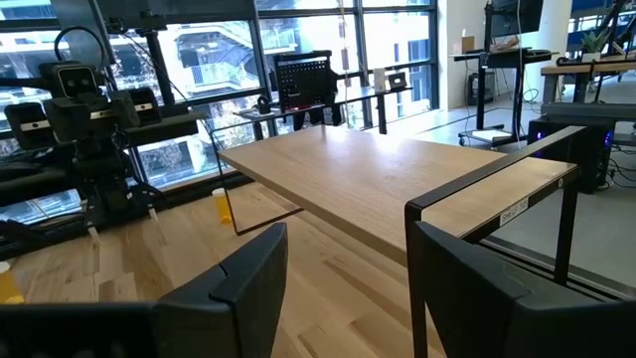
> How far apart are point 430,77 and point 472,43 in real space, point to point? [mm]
It's about 1590 millimetres.
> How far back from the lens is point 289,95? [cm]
It's 231.3 centimetres away.
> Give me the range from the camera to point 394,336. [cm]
It's about 30.8 centimetres away.
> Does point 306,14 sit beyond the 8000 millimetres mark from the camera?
no
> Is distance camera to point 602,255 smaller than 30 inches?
no
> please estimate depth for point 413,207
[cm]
Its depth is about 16.7 centimetres.
